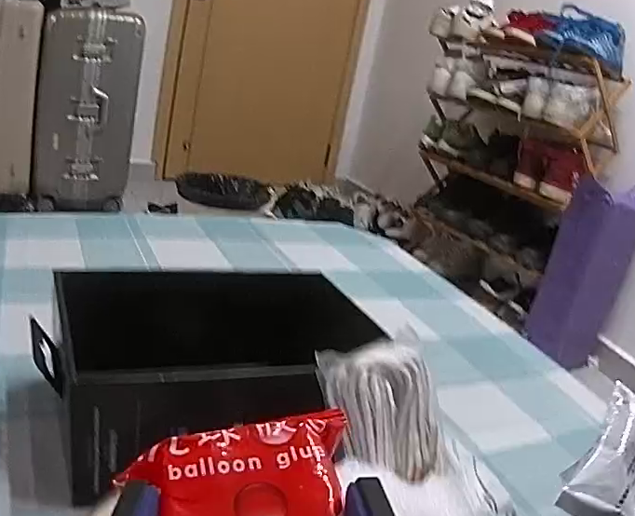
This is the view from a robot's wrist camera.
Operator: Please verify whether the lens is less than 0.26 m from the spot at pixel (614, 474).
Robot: Yes.
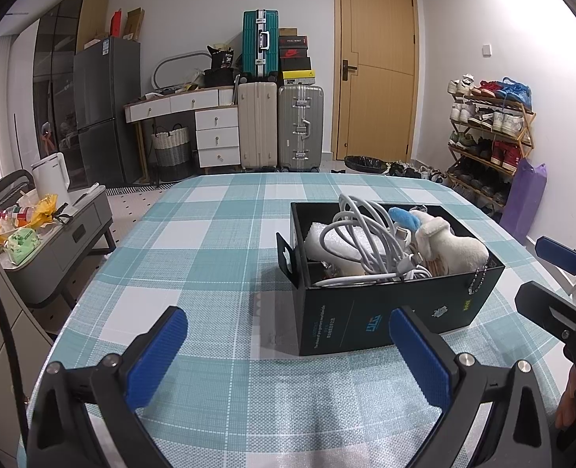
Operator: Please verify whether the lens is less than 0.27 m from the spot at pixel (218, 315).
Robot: Yes.
